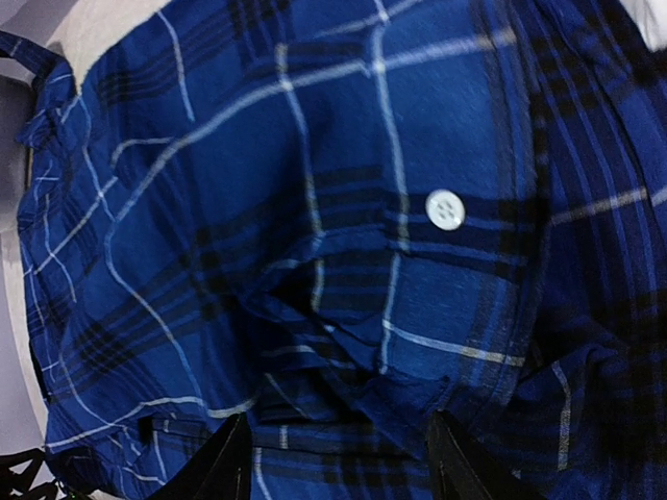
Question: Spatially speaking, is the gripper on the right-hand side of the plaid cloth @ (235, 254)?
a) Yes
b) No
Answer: a

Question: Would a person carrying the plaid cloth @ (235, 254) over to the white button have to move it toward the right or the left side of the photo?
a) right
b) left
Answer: a

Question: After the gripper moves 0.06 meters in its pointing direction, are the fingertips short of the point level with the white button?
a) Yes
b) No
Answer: b

